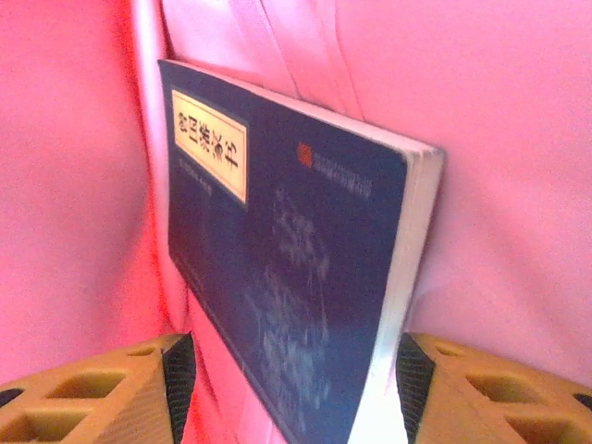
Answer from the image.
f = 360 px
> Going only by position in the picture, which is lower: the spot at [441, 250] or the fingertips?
The fingertips
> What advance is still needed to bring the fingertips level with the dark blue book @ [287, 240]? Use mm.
23 mm
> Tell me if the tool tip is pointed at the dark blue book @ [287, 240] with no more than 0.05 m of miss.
Yes
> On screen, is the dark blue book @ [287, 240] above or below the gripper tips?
Above
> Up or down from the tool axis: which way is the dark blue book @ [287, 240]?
Up
